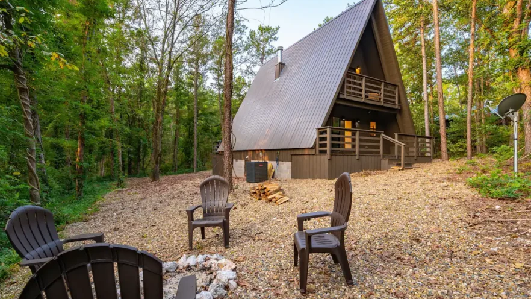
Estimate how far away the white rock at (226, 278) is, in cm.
260.9
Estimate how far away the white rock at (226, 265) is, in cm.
288.1
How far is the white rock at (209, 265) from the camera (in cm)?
290.2
